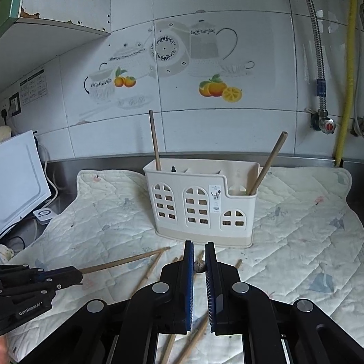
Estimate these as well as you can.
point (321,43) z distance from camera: 33 cm
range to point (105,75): 50 cm
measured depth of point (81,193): 62 cm
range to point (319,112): 38 cm
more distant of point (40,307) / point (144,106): point (144,106)
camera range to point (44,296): 14 cm
